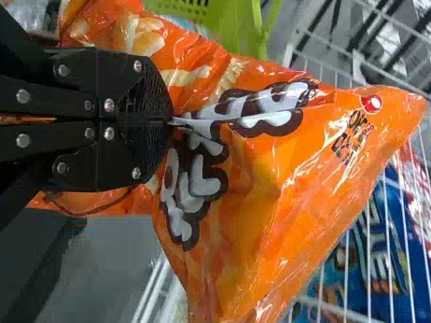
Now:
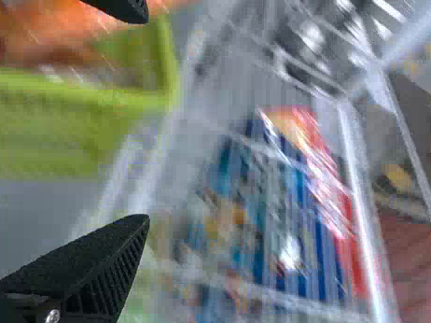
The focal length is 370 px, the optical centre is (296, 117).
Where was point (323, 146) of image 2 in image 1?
[414, 159]
